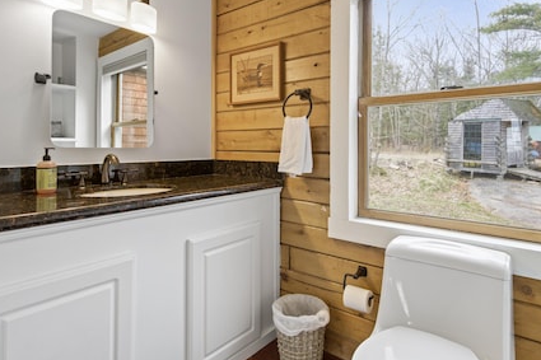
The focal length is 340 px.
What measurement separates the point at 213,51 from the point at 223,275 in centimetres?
146

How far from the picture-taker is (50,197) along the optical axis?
1.32m

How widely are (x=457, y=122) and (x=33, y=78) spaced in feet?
6.15

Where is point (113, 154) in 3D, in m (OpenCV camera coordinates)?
(-0.83, -0.14, 1.79)

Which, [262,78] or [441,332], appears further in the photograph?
[262,78]

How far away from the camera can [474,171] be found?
4.77 ft

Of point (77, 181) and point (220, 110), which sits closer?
point (77, 181)

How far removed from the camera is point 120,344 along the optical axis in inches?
49.8

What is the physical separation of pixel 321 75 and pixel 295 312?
1.27m

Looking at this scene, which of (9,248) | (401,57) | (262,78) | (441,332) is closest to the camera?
(9,248)

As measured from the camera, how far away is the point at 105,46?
5.56ft

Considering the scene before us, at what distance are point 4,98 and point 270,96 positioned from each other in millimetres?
1250

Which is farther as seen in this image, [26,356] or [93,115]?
[93,115]

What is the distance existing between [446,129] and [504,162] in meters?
0.26

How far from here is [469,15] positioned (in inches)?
56.1

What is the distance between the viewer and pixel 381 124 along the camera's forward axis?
168 cm

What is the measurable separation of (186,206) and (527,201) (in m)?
1.36

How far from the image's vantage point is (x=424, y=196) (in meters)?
1.59

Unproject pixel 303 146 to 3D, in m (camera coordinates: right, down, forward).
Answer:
(0.17, -0.18, 1.74)

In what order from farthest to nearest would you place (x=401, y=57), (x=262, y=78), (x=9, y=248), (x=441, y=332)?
(x=262, y=78) → (x=401, y=57) → (x=441, y=332) → (x=9, y=248)

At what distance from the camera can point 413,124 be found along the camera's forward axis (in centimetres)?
159

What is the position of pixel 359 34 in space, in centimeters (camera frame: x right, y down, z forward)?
(45, -74, 168)

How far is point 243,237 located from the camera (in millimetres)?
1743
